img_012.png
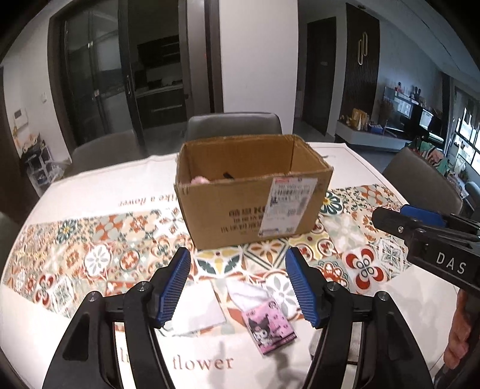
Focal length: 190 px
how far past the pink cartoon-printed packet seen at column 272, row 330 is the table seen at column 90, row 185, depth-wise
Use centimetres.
31.9
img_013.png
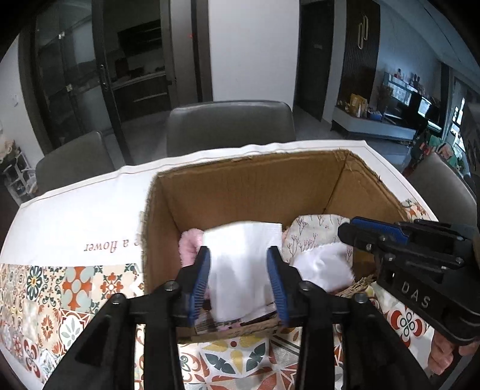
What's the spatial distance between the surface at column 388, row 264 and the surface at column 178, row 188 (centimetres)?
18.6
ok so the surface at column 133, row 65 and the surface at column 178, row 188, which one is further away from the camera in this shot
surface at column 133, row 65
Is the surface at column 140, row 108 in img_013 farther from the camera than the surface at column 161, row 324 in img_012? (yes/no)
yes
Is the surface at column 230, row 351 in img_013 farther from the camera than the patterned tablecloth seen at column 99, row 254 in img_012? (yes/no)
no
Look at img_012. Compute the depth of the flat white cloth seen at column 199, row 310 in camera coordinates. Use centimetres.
24.3
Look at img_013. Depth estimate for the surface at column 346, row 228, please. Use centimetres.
13.4
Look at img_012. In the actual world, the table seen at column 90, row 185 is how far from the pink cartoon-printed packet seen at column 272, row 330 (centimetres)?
70.6
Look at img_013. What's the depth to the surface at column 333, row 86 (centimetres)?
197.9
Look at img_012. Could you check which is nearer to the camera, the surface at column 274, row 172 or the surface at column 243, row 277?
surface at column 243, row 277
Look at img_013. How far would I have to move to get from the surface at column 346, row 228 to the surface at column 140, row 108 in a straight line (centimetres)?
335.7
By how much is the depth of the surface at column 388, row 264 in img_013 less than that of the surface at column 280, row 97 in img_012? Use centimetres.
118.6
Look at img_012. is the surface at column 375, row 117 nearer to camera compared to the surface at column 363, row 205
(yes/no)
no
